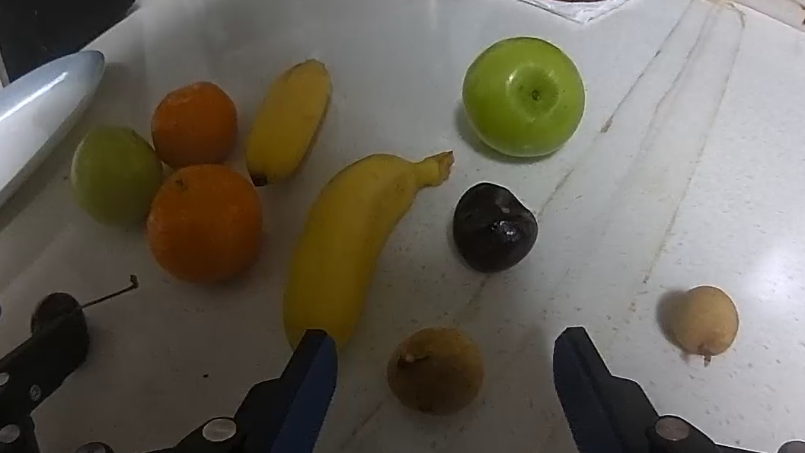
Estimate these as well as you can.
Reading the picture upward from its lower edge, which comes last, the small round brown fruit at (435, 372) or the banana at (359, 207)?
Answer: The banana
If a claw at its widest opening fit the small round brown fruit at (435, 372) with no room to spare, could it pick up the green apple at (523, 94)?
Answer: No
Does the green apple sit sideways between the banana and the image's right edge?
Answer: Yes
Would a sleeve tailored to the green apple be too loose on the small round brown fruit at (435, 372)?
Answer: Yes
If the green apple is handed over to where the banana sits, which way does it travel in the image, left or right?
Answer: Left
